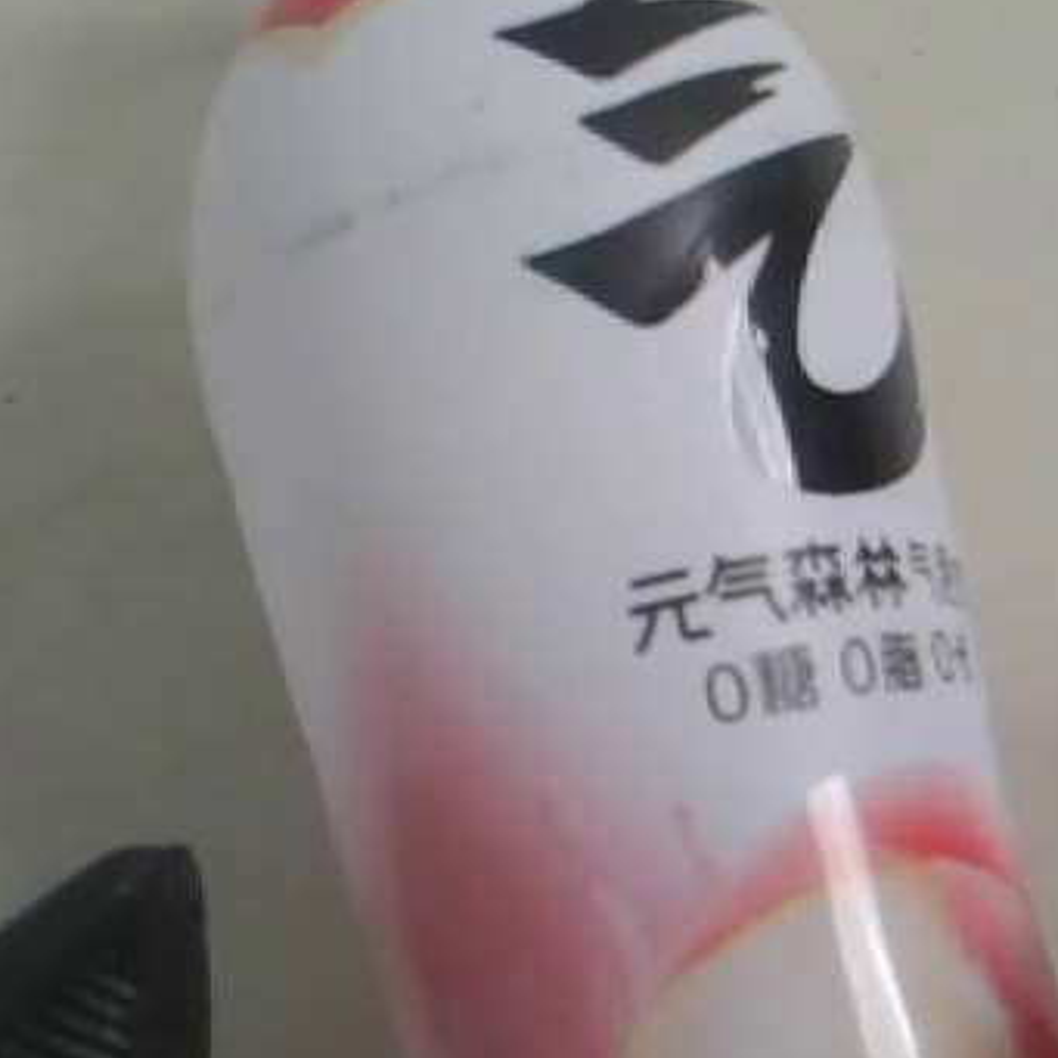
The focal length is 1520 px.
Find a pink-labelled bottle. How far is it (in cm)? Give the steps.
Location: (553, 333)
Edges: (307, 733), (961, 576)
Size in pixels = √((961 - 307)² + (733 - 576)²) = 673 px
Actual size ≈ 5.5 cm
Depth = focal length · actual size / size in pixels = 1520 · 5.5 / 673 = 12.4 cm
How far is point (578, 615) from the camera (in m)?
0.110
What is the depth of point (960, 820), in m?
0.118
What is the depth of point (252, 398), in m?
0.125
